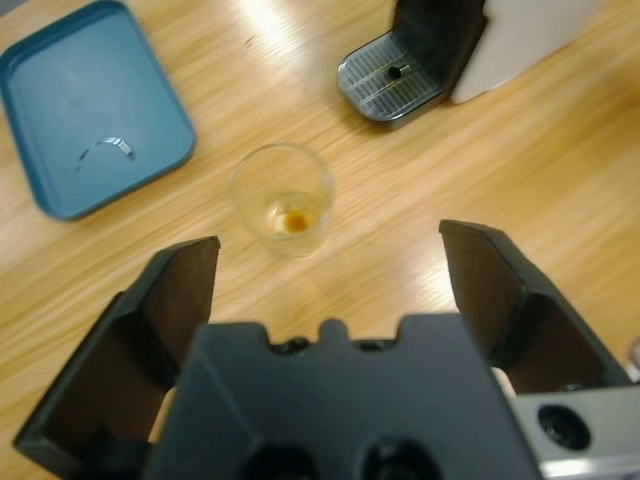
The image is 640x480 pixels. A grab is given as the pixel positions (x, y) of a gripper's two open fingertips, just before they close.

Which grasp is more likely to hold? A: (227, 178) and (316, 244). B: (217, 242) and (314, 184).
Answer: A

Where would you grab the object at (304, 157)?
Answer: [[248, 147], [290, 181]]

